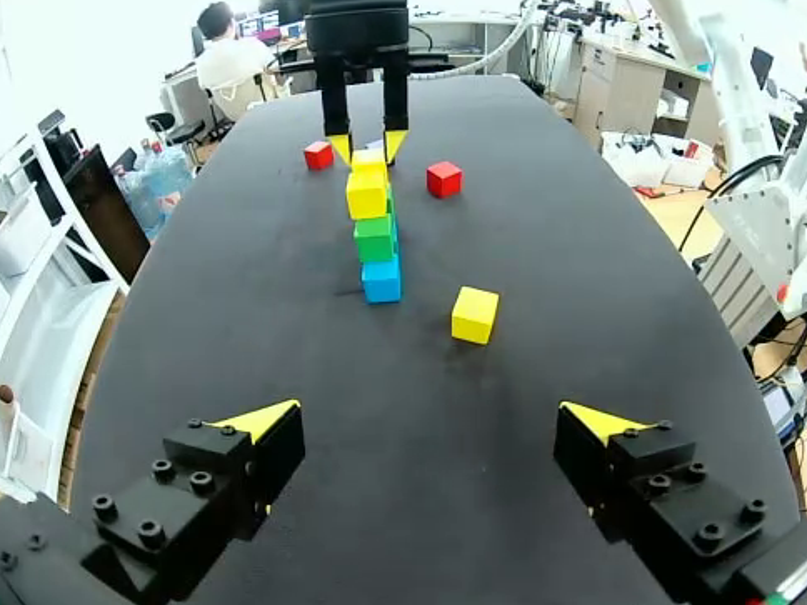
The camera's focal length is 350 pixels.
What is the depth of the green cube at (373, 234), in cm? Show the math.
Real span ≈ 3.6 cm
Endpoints: (372, 219), (377, 260)
Span in pixels = sqrt((377 - 372)^2 + (260 - 219)^2) = 41 px
Depth = focal length * real span / span in pixels = 350 * 3.6 / 41 = 30.7 cm
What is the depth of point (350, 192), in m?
0.28
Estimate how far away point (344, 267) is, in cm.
34.7
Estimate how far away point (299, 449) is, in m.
0.10
